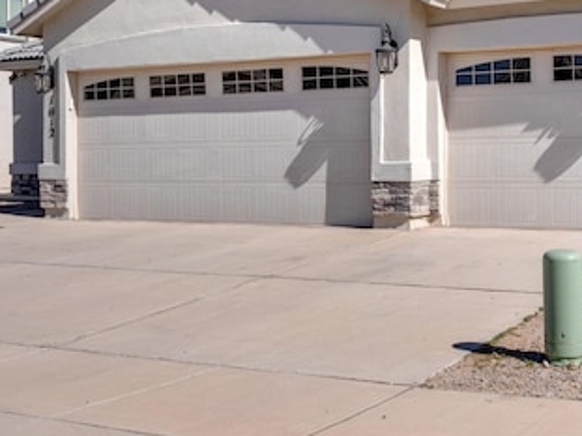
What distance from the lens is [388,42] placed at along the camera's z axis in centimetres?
1602

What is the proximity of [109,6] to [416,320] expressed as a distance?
33.5 feet

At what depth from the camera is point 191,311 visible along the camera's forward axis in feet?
37.6

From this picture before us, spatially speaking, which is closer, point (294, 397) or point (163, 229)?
point (294, 397)

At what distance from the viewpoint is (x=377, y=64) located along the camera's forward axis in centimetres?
1626

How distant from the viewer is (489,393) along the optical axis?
798 cm

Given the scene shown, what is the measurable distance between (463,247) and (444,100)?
10.0 feet

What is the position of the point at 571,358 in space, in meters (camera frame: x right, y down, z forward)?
(2.06, 1.03, 8.55)

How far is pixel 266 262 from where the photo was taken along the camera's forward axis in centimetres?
1407

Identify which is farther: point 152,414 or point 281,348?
point 281,348

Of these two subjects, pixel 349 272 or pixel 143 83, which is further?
pixel 143 83

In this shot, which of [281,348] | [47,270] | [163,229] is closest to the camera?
[281,348]

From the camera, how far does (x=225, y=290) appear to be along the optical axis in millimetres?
12414

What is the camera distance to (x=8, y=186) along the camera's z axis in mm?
32695

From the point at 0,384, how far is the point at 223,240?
7.42 meters

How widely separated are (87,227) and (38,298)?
19.1 feet

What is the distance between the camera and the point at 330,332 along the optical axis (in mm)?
10271

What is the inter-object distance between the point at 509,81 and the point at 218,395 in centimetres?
929

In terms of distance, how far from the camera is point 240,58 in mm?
17366

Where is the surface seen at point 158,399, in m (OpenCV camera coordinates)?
(-0.94, 1.28, 8.15)

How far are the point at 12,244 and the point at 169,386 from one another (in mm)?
8788

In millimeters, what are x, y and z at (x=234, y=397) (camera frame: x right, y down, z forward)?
(-396, 1261, 8153)

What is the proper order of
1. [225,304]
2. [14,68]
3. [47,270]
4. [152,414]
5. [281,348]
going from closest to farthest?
[152,414] → [281,348] → [225,304] → [47,270] → [14,68]
